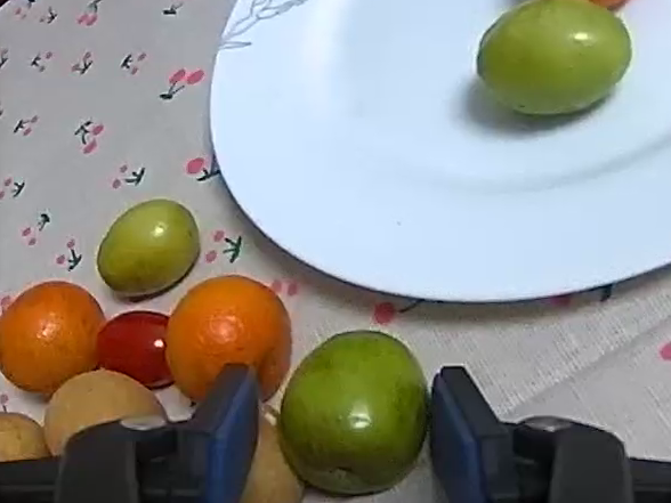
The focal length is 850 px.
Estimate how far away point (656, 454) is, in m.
0.14
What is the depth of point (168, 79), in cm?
30.1
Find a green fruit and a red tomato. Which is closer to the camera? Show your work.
Green fruit: at (551, 55), depth ≈ 18.5 cm
Red tomato: at (132, 343), depth ≈ 21.1 cm
Depths: 18.5 < 21.1
Answer: green fruit
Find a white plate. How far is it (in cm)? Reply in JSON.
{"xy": [361, 143], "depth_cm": 22.4}
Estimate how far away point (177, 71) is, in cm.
30.1
